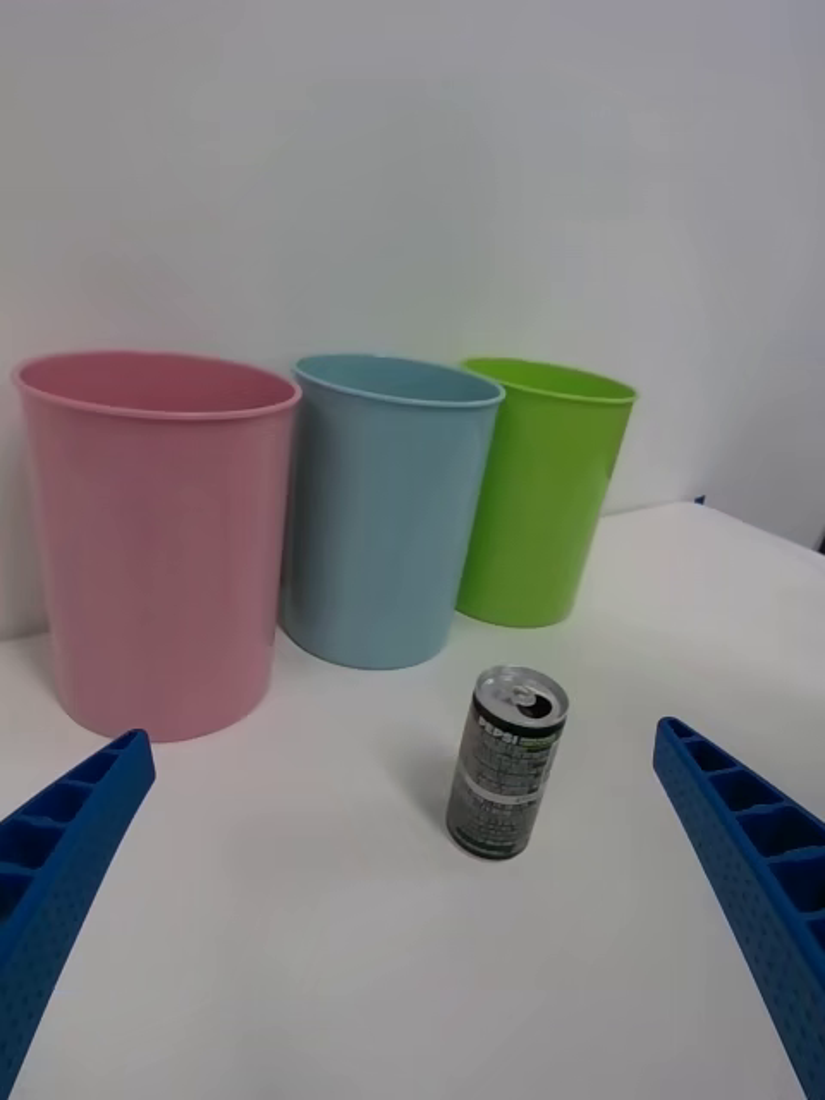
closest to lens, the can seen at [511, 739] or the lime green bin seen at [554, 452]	The can
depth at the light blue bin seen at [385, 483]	47.7 cm
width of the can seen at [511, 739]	4.9 cm
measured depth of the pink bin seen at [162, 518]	37.2 cm
